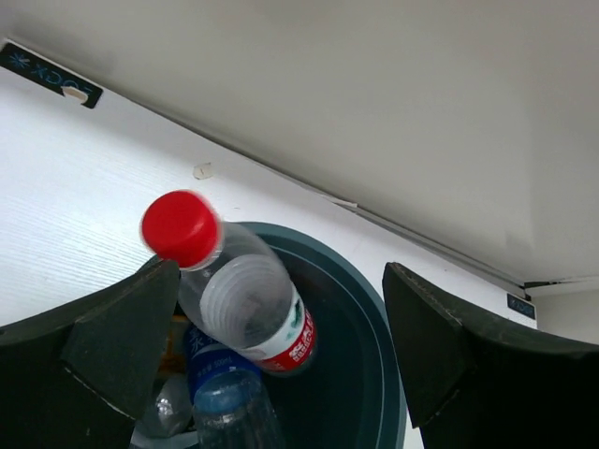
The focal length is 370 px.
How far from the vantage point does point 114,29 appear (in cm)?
39.3

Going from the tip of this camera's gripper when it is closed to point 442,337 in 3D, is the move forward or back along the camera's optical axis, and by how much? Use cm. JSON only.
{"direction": "back", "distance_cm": 6.0}

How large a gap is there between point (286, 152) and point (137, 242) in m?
0.25

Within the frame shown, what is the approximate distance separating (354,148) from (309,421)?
1.132 feet

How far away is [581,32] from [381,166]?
0.879 ft

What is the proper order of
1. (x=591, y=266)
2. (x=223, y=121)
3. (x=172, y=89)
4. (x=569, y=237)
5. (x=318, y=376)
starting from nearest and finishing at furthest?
1. (x=318, y=376)
2. (x=172, y=89)
3. (x=223, y=121)
4. (x=569, y=237)
5. (x=591, y=266)

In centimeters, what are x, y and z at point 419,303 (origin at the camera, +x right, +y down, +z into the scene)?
(3.7, 2.2, 10.5)

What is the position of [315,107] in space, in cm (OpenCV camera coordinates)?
(2.9, -14.8, 44.9)

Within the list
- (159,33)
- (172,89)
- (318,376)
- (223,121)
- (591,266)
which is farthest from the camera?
(591,266)

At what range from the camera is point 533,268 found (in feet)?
2.56

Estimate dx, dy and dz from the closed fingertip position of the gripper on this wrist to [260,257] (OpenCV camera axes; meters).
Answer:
(-0.013, 0.001, 0.066)

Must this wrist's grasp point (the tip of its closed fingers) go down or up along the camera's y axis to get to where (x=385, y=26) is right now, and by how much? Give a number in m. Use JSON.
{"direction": "up", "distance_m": 0.201}

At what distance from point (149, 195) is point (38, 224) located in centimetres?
12.4

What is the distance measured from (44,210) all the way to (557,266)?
88.9 cm

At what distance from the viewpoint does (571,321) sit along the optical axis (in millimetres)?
831

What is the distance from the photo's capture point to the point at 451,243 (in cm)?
73.8

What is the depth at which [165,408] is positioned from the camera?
0.35 metres

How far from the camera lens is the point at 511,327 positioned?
0.08m

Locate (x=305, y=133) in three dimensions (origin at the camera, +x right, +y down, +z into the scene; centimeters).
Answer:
(1.8, -12.9, 50.2)

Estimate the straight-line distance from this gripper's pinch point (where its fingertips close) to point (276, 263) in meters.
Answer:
0.07

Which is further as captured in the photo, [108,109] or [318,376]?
[108,109]

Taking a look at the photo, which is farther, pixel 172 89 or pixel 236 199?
pixel 236 199

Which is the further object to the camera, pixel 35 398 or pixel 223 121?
pixel 223 121

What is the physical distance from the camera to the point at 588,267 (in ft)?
2.38

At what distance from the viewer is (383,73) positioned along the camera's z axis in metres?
0.38

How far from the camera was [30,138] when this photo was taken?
41.5 cm

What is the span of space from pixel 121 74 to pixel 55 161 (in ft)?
0.44
